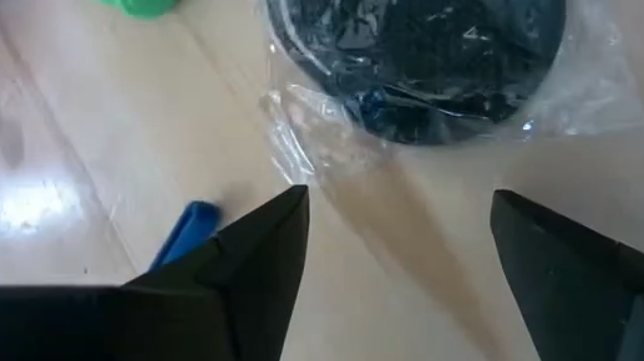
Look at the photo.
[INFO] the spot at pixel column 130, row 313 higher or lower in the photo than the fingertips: lower
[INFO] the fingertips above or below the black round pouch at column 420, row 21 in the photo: below
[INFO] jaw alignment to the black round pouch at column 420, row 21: 0 centimetres right / 5 centimetres up
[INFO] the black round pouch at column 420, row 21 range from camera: 11 centimetres
